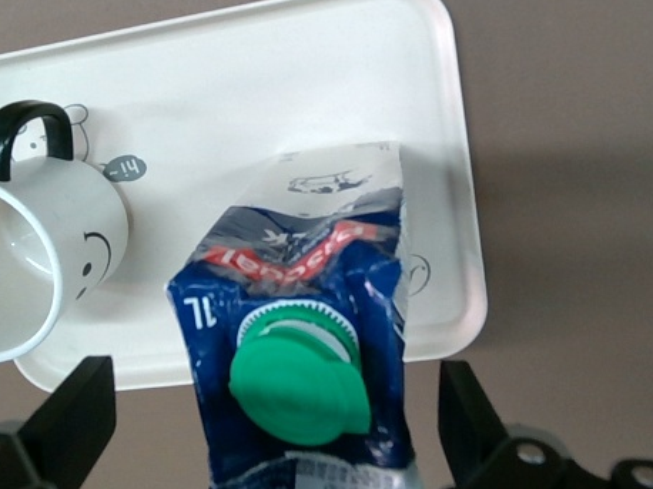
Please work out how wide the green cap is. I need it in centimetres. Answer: 3.2 cm
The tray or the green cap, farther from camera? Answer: the tray
